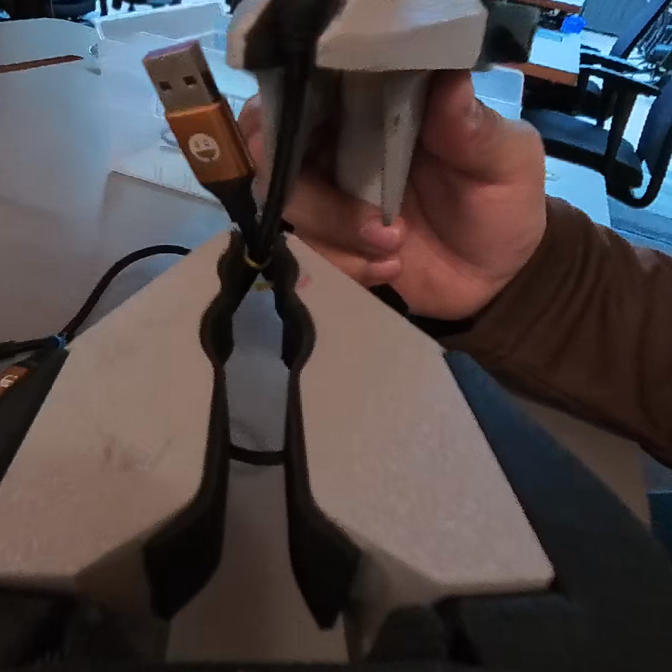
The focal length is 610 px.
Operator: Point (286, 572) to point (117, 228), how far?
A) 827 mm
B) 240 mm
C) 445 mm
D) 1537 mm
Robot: B
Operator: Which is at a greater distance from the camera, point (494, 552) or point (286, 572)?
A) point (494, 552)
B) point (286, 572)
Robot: B
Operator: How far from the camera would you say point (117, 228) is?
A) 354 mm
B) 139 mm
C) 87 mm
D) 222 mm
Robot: A
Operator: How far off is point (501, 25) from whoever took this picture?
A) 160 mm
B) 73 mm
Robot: A
